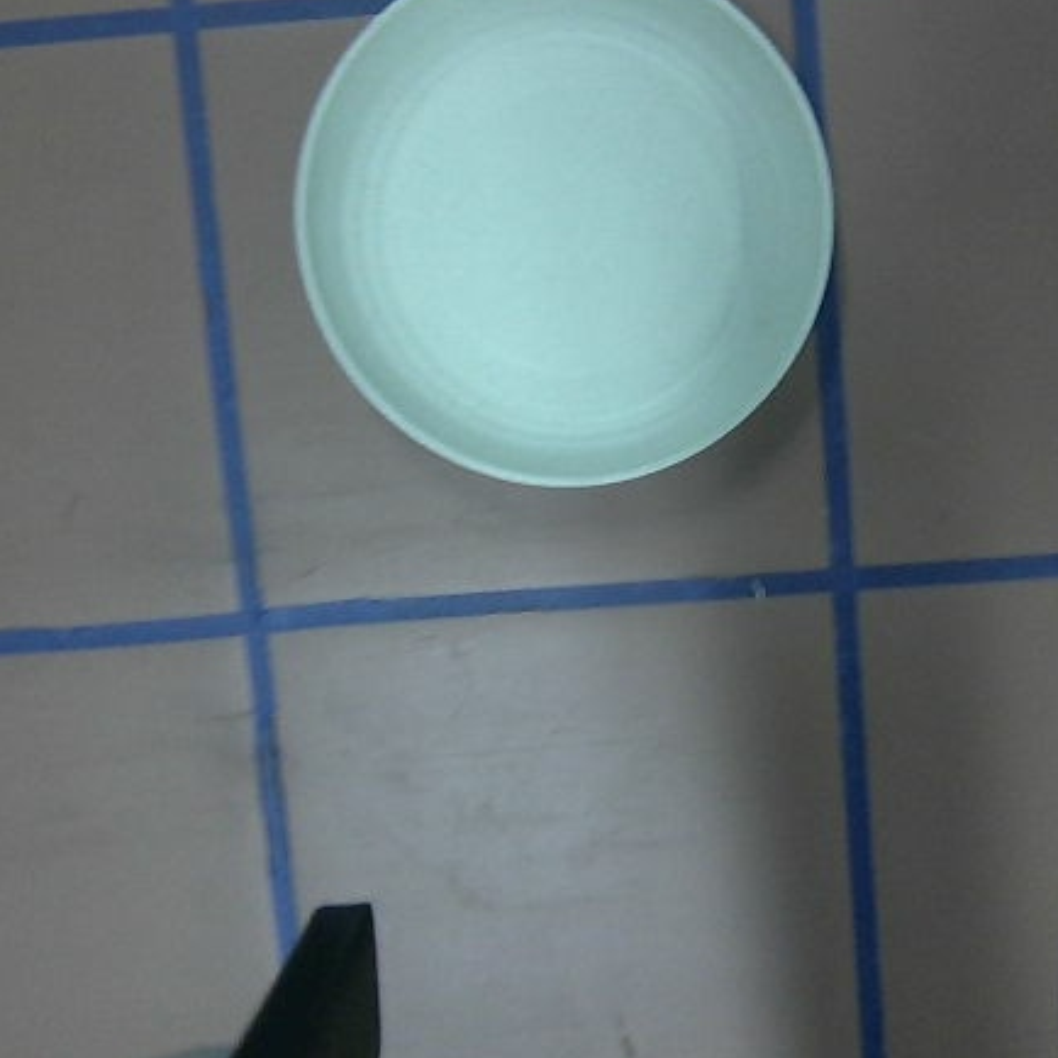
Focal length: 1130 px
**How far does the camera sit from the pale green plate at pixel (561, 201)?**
44.7 centimeters

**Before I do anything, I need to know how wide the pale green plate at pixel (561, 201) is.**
20.2 centimeters

